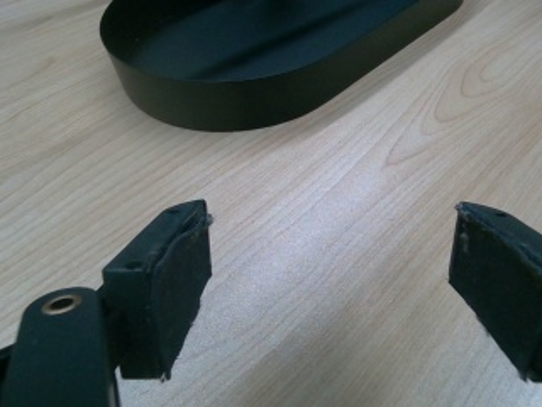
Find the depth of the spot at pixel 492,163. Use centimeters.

17

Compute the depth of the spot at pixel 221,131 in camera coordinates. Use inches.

8

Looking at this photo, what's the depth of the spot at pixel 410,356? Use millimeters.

122

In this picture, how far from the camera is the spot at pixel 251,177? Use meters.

0.18

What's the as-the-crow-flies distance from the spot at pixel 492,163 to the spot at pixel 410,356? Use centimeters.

11

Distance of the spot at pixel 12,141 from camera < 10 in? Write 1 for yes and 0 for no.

1

